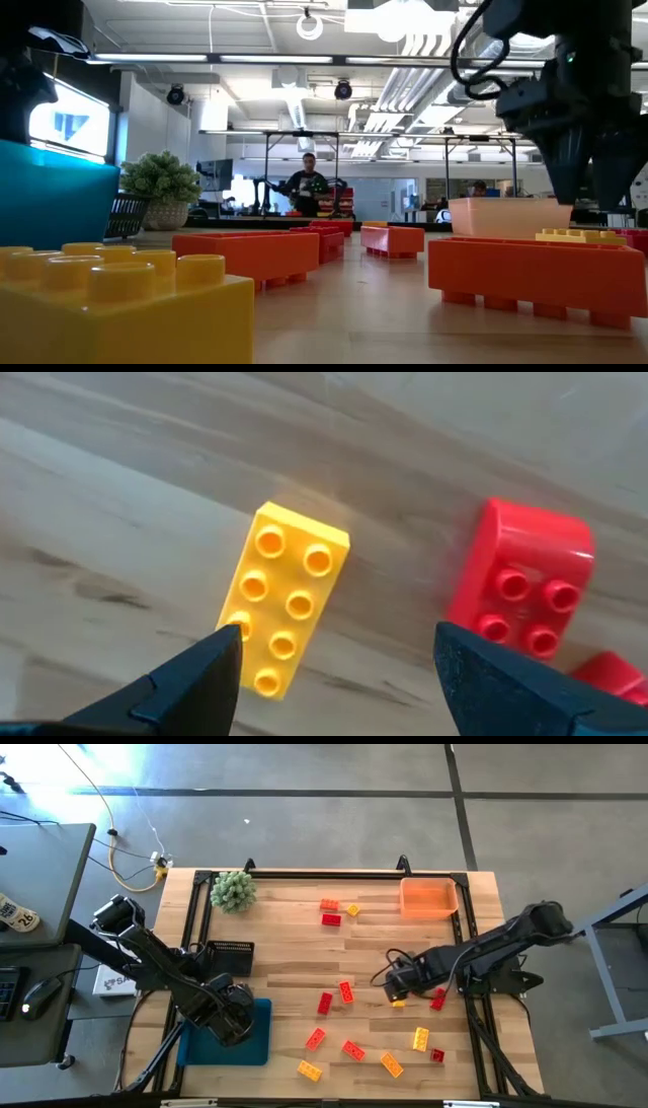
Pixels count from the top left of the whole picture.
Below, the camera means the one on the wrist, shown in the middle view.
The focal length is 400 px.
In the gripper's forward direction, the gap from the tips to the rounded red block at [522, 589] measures 0.018 metres.
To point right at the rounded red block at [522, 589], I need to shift 0.058 metres to the right and 0.007 metres up.
